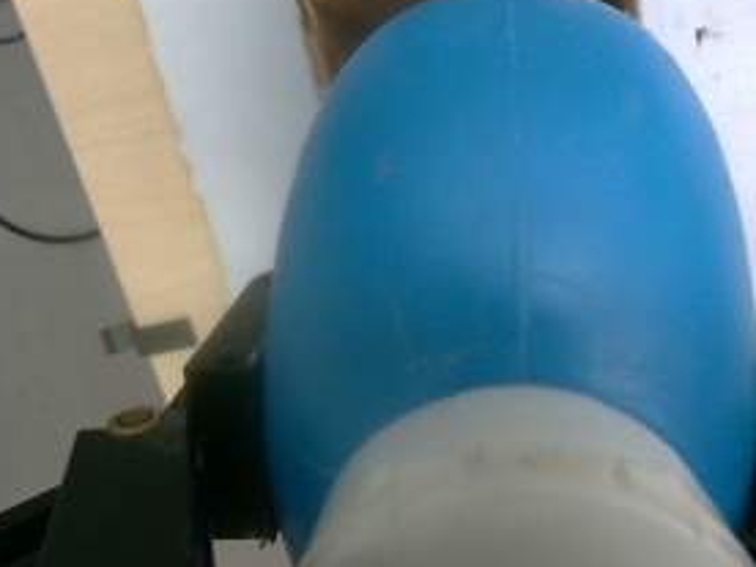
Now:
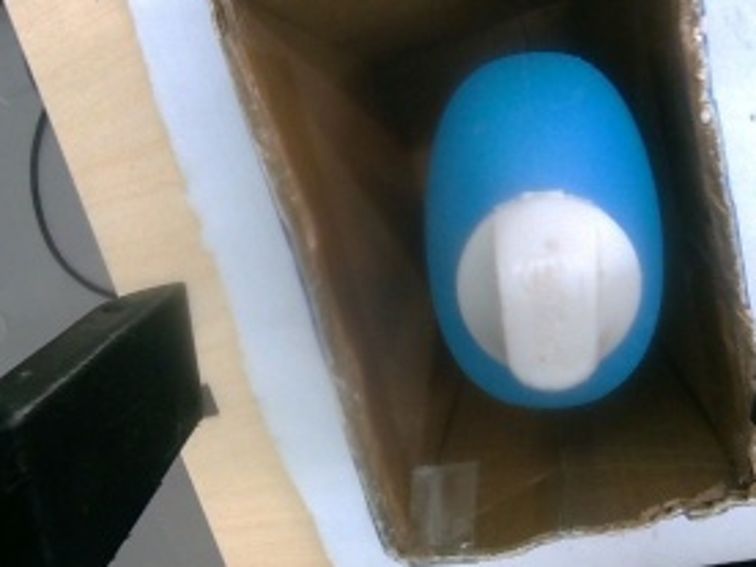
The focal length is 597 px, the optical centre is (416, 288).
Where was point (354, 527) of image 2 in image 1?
hidden
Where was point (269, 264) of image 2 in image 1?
[255, 210]
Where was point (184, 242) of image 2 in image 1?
[172, 187]
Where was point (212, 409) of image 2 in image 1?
[189, 341]
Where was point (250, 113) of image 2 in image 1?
[319, 95]
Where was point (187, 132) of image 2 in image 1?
[182, 86]
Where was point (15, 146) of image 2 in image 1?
out of view
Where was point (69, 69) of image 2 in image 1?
[60, 15]
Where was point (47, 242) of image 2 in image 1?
out of view
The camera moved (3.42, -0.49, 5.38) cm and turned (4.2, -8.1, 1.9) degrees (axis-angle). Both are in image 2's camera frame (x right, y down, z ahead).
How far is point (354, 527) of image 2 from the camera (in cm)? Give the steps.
Same point in image 1: hidden, so can't triangulate
Depth by eye ≈ 36.2 cm
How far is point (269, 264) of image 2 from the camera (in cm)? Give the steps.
Same point in image 1: (255, 210)
Lens distortion: small
Without the rotation = (255, 210) rotated by (-4.2, 8.1, -1.9) degrees = (342, 260)
Disparity in x = 342 - 269 = 73 px
Pixels from centre = 342 - 416 = -74 px
Depth = (focal length * move right - pixels from centre * move ahead) / disparity = (597 * 3.42 - (-74) * 5.38) / 73 = (2041.74 - (-398.12)) / 73 = 2439.86 / 73 = 33.4 cm
